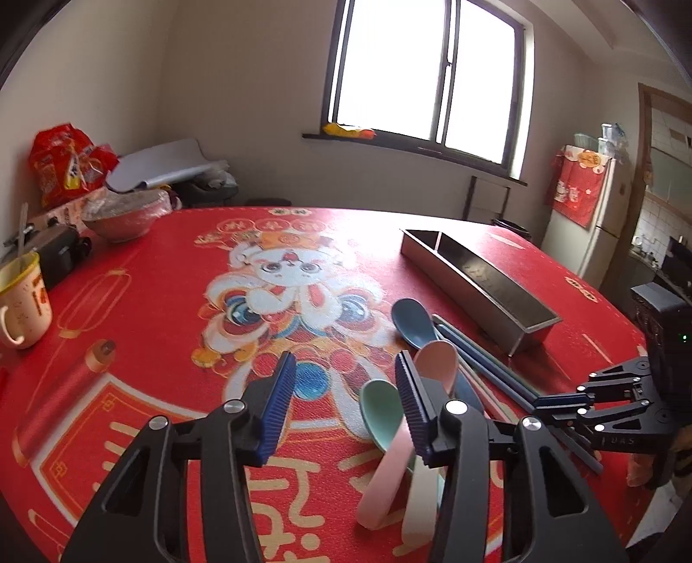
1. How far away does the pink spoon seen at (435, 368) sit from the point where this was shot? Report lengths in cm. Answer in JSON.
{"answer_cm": 19}
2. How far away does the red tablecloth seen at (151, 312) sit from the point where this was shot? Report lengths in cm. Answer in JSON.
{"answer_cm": 24}
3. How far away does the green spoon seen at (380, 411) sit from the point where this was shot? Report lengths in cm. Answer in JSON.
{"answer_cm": 16}
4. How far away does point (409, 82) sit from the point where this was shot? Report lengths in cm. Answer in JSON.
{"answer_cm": 117}
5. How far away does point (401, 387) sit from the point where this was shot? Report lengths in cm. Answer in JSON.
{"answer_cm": 10}
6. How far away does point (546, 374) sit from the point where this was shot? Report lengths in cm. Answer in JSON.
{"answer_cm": 22}
